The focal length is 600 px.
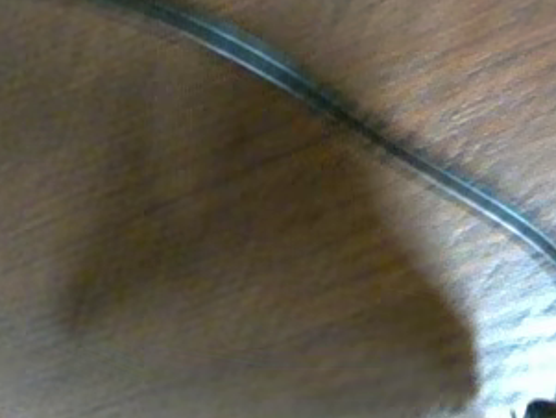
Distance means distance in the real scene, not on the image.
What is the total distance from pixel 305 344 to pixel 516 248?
4.0cm

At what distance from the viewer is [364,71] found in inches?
3.95

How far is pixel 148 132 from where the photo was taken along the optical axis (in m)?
0.10

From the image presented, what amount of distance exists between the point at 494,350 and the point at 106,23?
0.09m

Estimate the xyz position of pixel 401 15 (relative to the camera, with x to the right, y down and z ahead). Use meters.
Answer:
(0.020, -0.032, 0.099)

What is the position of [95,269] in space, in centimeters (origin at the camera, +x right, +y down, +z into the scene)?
(-3.3, 1.1, 10.7)

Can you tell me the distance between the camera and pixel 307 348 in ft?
0.35

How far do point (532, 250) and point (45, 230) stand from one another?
3.37 inches

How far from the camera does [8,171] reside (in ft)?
0.34

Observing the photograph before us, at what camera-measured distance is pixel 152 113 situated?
10.2 centimetres

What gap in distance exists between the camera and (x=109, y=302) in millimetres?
108

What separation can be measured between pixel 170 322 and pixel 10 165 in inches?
1.57

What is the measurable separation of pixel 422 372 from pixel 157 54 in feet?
0.24

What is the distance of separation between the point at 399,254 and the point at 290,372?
2.9cm

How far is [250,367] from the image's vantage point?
0.358ft

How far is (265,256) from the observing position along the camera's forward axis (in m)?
0.11

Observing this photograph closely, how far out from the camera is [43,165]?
10.4cm

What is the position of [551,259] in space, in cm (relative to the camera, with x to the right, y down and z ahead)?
(4.7, 0.9, 10.5)
